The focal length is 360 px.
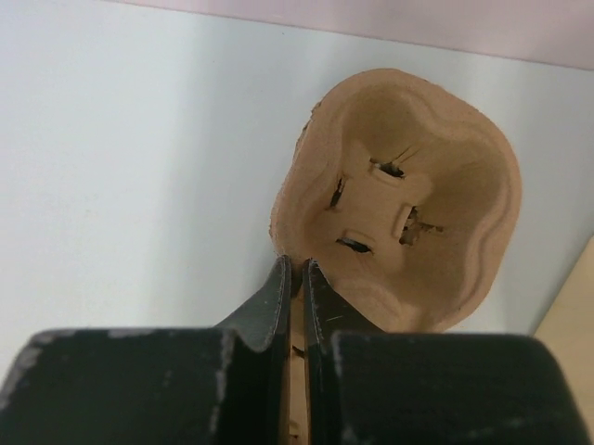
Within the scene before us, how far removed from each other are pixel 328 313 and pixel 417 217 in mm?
115

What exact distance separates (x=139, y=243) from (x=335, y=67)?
0.533 ft

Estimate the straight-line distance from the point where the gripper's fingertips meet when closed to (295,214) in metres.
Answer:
0.021

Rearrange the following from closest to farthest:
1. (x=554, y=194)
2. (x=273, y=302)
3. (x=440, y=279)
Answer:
(x=273, y=302)
(x=440, y=279)
(x=554, y=194)

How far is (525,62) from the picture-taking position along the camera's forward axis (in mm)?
222

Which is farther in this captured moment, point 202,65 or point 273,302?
point 202,65

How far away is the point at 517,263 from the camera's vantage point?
0.219m

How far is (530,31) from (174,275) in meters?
0.254

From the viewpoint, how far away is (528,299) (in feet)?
0.715

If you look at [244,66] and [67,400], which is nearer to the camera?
[67,400]

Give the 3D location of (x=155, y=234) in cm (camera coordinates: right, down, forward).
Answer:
(-9.0, 0.6, 22.3)

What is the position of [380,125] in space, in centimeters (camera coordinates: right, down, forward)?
(3.7, -4.6, 16.9)

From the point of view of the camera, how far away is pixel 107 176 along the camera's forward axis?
0.733ft

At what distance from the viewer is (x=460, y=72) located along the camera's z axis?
0.222 metres

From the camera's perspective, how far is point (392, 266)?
0.182 metres

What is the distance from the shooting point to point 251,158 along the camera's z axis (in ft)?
0.730

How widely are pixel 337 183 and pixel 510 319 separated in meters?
0.141

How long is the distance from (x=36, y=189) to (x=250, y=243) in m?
0.138

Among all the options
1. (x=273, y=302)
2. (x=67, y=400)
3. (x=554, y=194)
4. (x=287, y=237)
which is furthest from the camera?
(x=554, y=194)

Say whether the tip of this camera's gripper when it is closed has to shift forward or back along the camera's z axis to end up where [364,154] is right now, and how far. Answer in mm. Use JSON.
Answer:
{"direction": "forward", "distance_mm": 30}

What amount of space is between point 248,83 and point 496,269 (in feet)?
0.566

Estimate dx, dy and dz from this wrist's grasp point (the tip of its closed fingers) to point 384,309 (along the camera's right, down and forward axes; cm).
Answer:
(4.0, 2.2, 1.9)

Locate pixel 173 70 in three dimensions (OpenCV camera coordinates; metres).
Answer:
(-0.080, -0.096, 0.224)

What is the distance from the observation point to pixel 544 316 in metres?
0.218

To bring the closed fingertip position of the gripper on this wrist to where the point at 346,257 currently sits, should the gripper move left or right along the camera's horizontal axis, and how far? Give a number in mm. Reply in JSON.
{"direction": "right", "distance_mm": 23}

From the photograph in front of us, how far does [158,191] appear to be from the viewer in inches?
8.78

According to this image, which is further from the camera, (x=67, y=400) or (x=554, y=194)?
(x=554, y=194)
